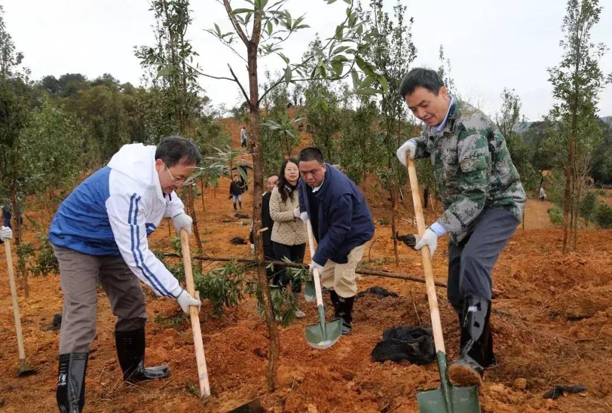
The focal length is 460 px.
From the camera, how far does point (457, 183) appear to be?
2.91 m

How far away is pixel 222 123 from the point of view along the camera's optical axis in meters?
29.4

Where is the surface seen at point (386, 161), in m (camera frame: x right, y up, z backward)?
(1.66, 0.94, -9.61)

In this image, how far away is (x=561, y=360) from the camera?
331cm

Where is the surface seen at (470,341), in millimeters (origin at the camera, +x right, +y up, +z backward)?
(951, -785, -2691)

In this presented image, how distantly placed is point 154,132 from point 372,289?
21.5 feet

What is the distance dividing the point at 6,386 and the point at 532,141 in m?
31.1

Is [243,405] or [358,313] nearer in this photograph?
[243,405]

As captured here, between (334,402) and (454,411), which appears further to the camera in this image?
(334,402)

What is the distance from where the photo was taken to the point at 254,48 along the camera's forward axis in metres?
2.80

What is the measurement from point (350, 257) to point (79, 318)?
2.45 meters

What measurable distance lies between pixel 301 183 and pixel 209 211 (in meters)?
17.3

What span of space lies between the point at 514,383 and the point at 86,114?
3643 cm

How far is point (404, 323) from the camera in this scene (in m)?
4.63

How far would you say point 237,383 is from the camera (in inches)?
134

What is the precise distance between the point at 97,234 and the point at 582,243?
13.1 metres

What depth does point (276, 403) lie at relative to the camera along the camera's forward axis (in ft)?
9.50

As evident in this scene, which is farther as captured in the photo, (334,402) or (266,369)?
(266,369)

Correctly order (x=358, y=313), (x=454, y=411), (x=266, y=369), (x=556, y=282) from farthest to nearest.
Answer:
(x=556, y=282)
(x=358, y=313)
(x=266, y=369)
(x=454, y=411)

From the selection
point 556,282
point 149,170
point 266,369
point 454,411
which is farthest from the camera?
point 556,282

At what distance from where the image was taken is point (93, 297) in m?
3.09

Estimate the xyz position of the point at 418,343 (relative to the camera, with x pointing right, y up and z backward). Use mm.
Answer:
(863, -1052, -3562)

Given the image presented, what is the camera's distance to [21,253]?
5418 mm
